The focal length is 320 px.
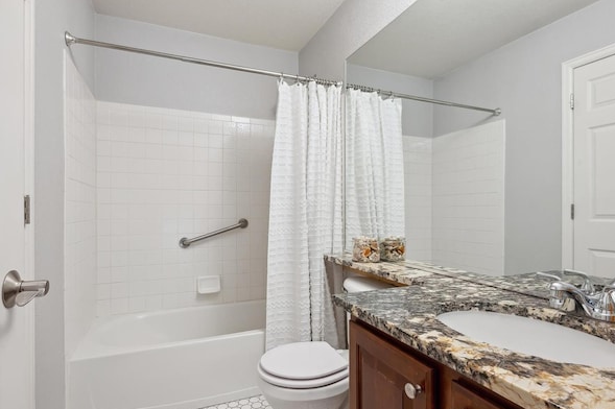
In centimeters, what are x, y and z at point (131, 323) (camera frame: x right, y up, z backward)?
(-120, -81, -214)

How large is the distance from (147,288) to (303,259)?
1257 mm

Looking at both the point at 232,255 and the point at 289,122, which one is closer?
the point at 289,122

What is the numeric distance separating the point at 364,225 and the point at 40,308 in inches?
60.3

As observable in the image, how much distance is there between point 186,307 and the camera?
2.39 m

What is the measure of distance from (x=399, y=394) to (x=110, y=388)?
5.24 feet

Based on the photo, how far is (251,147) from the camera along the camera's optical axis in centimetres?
263

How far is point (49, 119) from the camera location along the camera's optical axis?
1279 mm

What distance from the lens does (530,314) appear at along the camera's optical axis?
840 mm

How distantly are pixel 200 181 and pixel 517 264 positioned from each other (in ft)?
6.92

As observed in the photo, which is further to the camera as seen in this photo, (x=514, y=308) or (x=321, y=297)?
(x=321, y=297)

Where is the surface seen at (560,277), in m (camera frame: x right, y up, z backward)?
(0.72, -0.21, -0.92)

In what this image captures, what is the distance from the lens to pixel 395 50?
1.62 metres

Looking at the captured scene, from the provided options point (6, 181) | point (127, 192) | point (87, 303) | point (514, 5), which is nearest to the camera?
point (6, 181)

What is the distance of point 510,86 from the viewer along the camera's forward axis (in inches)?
41.3

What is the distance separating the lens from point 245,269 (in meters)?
2.60

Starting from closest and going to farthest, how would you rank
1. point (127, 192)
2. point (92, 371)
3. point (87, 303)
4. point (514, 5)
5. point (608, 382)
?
point (608, 382) < point (514, 5) < point (92, 371) < point (87, 303) < point (127, 192)

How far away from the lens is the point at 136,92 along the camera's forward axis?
2.29m

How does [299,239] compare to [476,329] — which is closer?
[476,329]

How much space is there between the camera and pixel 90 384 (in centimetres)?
159

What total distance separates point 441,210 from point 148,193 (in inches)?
78.3

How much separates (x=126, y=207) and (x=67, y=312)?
36.3 inches

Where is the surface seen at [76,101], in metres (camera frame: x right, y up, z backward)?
(-1.24, 0.55, -1.68)
